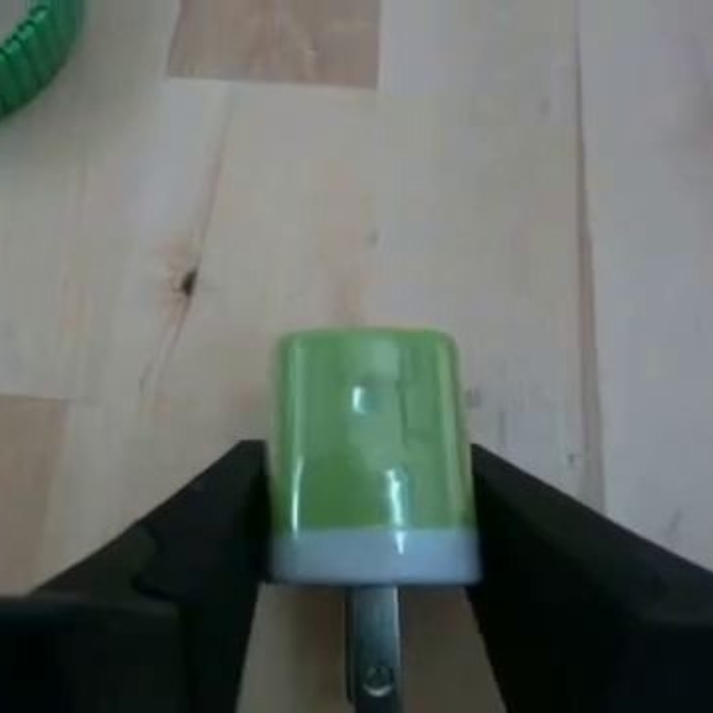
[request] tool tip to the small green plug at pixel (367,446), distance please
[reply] Approximately 2.6 cm.
